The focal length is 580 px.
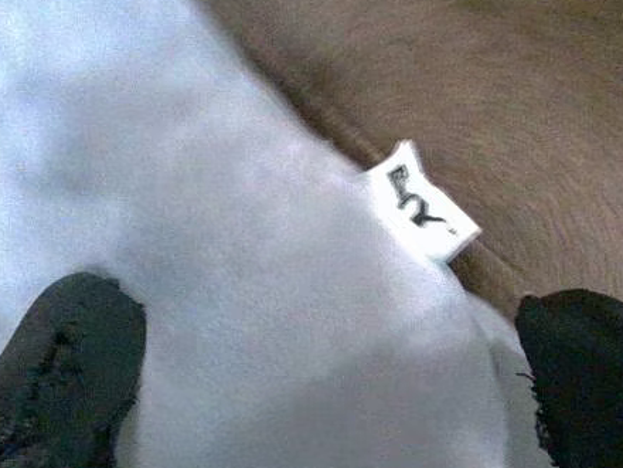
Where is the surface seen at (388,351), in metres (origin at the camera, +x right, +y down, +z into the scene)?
(0.013, 0.020, 0.099)

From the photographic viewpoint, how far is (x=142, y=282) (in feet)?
0.313

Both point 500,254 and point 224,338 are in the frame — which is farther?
point 500,254

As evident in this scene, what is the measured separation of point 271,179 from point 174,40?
0.031m

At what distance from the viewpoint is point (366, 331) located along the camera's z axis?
99 mm

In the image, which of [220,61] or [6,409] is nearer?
[6,409]

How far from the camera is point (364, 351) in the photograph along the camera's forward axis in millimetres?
98

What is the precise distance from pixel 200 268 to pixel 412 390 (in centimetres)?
4.2

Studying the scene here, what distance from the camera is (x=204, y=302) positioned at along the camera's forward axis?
0.312 feet

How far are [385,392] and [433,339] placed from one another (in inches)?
0.51

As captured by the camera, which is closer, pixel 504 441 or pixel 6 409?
pixel 6 409

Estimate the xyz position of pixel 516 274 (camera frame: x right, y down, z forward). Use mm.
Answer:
(47, 9, 134)

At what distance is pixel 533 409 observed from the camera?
9.8cm

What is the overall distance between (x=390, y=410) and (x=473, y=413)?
0.015m

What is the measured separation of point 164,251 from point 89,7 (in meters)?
0.045

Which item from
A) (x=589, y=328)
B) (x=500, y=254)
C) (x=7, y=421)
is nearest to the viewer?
(x=7, y=421)

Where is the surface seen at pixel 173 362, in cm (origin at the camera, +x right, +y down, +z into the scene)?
(-2.3, 2.1, 9.3)

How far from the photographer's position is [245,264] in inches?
3.81

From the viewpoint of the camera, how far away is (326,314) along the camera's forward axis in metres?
0.098

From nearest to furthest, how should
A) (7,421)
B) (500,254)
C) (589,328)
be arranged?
1. (7,421)
2. (589,328)
3. (500,254)

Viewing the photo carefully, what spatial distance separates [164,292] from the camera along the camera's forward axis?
0.095 m

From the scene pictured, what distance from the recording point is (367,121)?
13.8 centimetres
